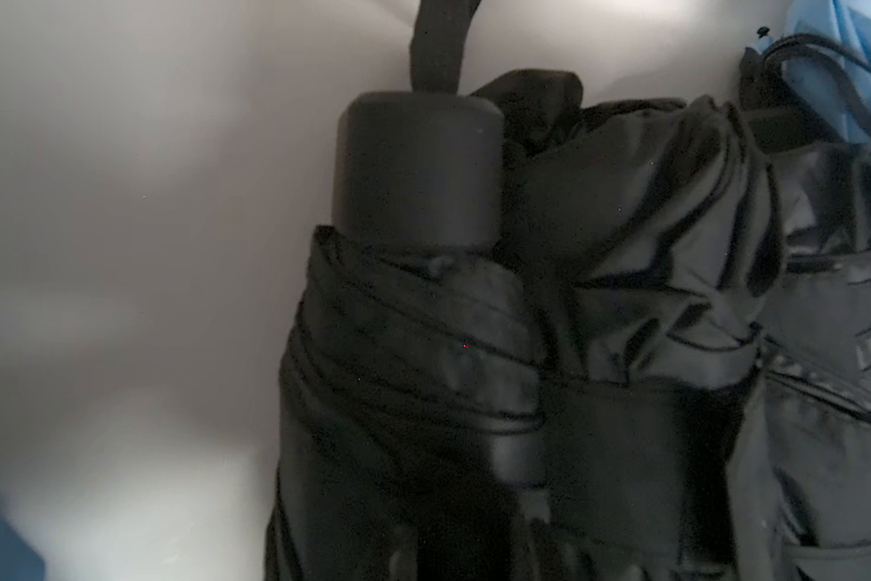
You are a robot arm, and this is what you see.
left-right and up-down from the tool axis to the black umbrella @ (415, 285) ... 1 cm left, 4 cm up
lens-to-black umbrella @ (415, 285) distance ... 9 cm
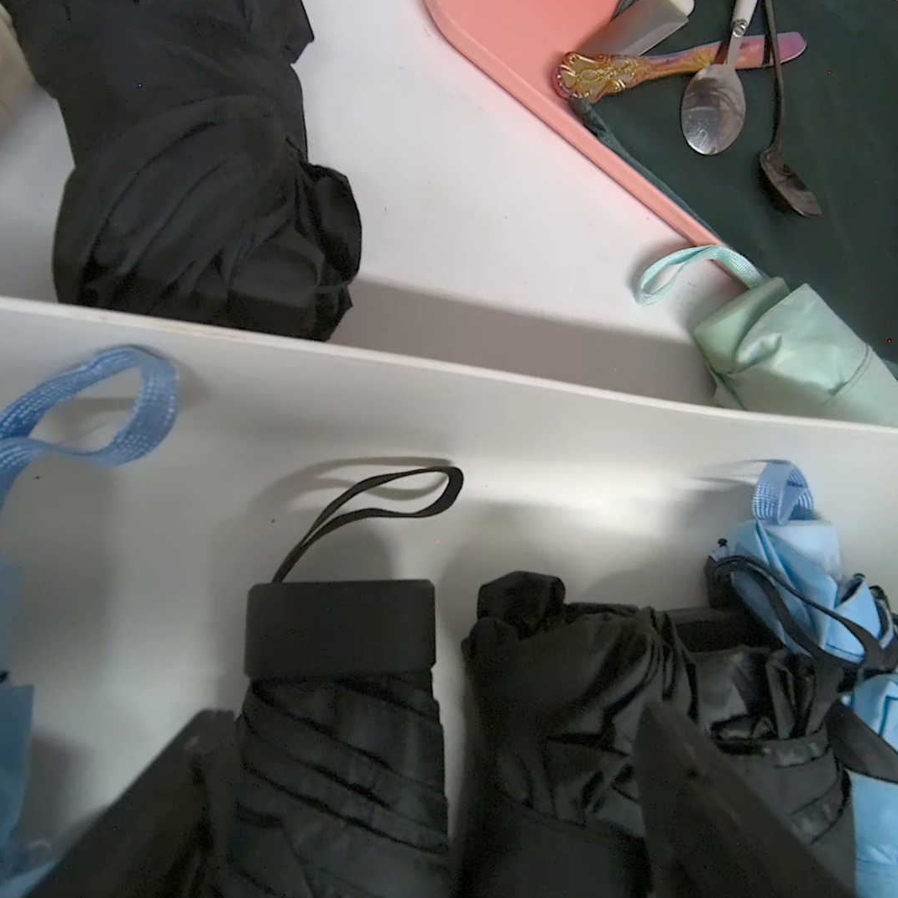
lens-to-black umbrella @ (341, 657) distance ... 15 cm
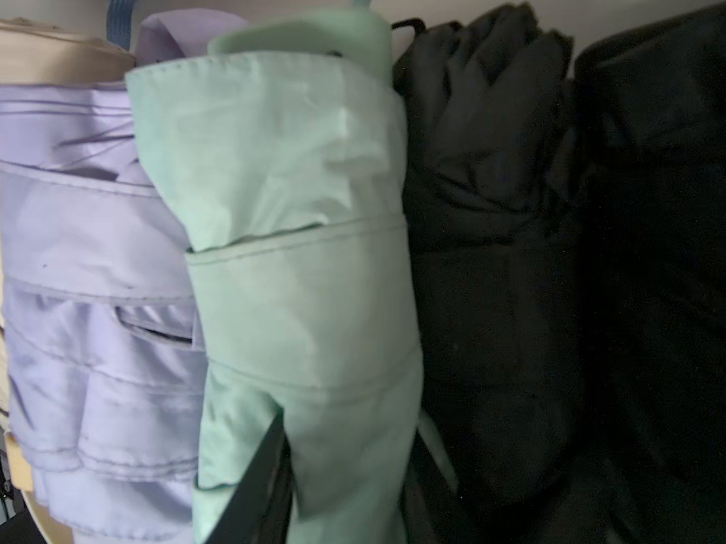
lens-to-black umbrella @ (492, 243) distance ... 8 cm
